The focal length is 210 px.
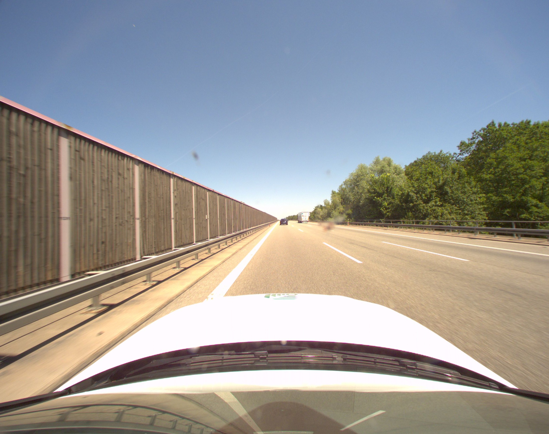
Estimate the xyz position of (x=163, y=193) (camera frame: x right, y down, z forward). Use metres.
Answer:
(-4.16, -0.81, 7.42)

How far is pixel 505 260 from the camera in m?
7.23

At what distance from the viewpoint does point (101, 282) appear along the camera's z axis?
121 inches

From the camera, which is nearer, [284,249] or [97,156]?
[97,156]

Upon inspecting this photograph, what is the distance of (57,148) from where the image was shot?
12.9ft

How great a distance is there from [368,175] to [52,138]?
48144 millimetres

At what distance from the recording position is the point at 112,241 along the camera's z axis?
202 inches

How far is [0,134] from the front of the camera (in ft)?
10.2

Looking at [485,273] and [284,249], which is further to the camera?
[284,249]

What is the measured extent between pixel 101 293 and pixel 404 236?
64.1 ft

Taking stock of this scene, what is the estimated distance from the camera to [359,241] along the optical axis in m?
14.0

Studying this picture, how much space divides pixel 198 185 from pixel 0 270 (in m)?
7.96

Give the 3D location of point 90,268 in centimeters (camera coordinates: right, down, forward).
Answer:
(-414, 114, 453)

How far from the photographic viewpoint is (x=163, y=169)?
7.43m

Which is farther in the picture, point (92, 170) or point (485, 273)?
point (485, 273)

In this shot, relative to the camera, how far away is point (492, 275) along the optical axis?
5.38 meters

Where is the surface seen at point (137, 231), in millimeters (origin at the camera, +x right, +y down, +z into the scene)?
(-4146, 470, 6040)

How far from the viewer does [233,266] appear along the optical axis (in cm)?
675

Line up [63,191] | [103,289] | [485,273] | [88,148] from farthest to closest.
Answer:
[485,273], [88,148], [63,191], [103,289]

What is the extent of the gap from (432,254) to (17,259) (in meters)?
11.8

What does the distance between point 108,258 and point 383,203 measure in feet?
120

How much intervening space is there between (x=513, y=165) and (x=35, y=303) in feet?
131

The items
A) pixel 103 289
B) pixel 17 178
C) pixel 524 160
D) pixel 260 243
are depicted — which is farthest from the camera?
pixel 524 160
